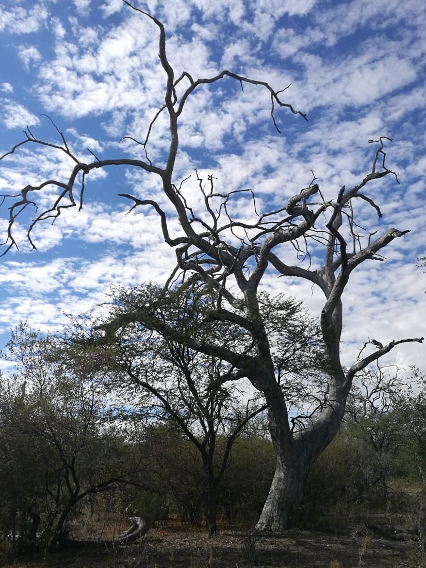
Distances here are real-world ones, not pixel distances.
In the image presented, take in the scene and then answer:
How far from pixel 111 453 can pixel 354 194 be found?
8.39 meters

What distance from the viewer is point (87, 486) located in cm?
974

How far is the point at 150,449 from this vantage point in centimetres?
1006

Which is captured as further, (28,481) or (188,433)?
(188,433)

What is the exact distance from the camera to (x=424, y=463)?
13.1 m

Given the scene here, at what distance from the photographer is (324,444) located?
507 inches

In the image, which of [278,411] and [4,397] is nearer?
[4,397]

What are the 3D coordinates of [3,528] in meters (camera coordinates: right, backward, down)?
(-3.55, -9.52, 4.14)

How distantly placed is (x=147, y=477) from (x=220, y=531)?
3026 mm

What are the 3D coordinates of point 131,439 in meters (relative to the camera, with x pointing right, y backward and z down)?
(-1.46, -10.03, 2.77)

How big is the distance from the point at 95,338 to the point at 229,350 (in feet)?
9.03

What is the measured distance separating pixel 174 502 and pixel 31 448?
18.6 feet

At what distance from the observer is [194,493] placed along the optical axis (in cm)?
1330

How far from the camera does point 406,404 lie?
14.3m

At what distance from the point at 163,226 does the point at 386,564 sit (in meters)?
7.58

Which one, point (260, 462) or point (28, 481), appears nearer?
point (28, 481)

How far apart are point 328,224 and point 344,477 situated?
280 inches

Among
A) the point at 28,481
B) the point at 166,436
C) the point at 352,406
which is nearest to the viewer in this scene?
the point at 28,481

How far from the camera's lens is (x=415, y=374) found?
14427 mm

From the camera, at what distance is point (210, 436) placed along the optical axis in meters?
11.4

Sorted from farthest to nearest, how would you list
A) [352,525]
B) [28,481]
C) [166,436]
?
[352,525] → [166,436] → [28,481]

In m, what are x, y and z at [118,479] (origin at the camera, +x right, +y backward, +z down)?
(-1.61, -9.59, 3.34)

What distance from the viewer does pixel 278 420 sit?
12.3 m
